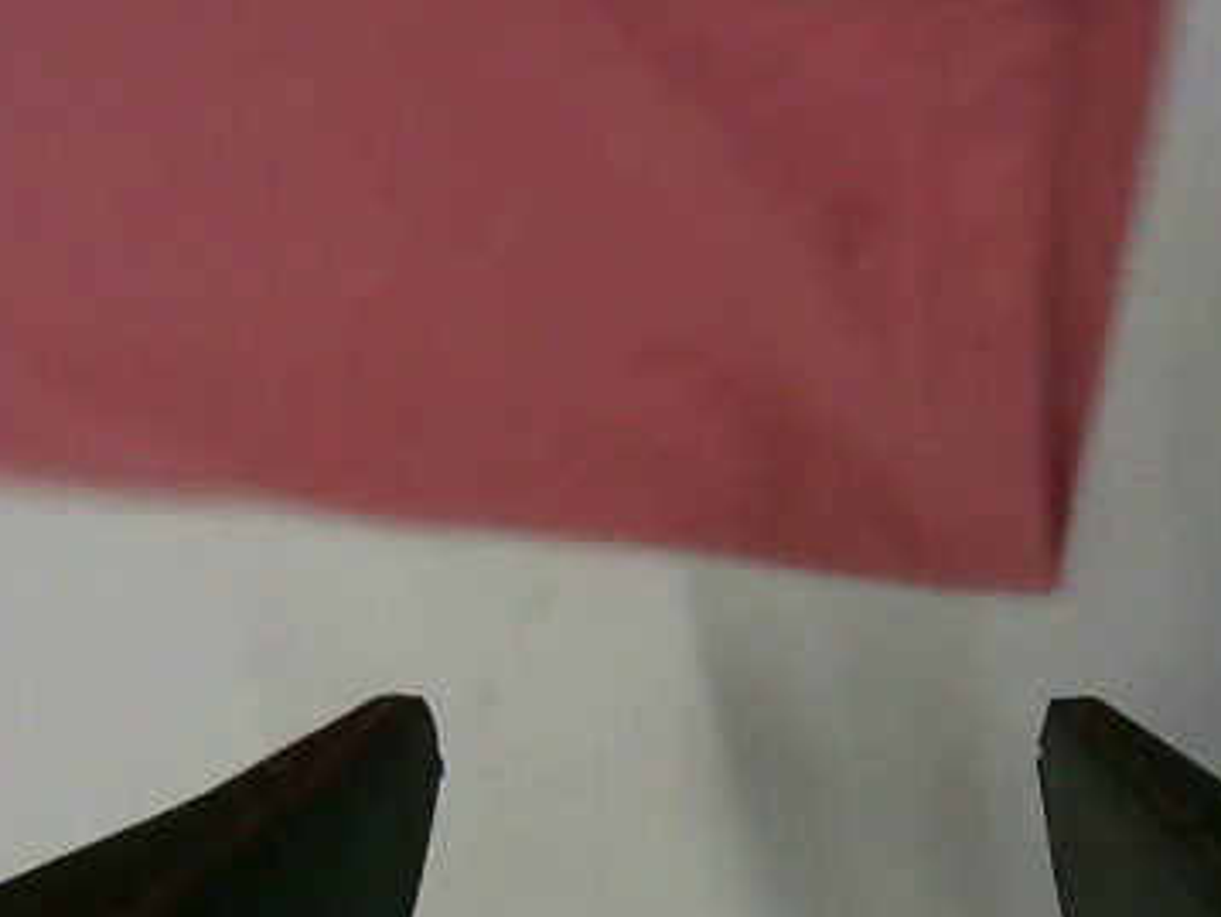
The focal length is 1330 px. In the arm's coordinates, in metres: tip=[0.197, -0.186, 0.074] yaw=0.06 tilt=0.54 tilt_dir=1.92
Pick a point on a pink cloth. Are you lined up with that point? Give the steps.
Pink cloth: pixel (615, 144)
Where the gripper would land: (816, 514)
Gap right in the picture ~ -0.030 m
Gap up in the picture ~ 0.058 m
Picture right, in the arm's axes = (cos(yaw), sin(yaw)) = (cos(0.06), sin(0.06)) = (0.998, 0.060)
Picture up, in the arm's axes = (-sin(yaw), cos(yaw)) = (-0.060, 0.998)
Move = gap right * picture right + gap up * picture up = -0.030 * (0.998, 0.060) + 0.058 * (-0.060, 0.998) = (-0.033, 0.056) m
Goal = tip + move = (0.197, -0.186) + (-0.033, 0.056) = (0.164, -0.130) m
Distance to move = sqrt((-0.033)**2 + 0.056**2) = 0.065 m
Lined up (within 0.02 m)? 0.065 >= 0.02, so no
